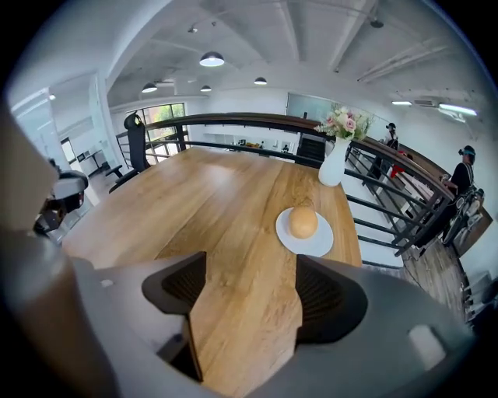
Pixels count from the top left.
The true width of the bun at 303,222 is 6.1 cm.
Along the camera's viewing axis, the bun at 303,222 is 23.9 cm out.
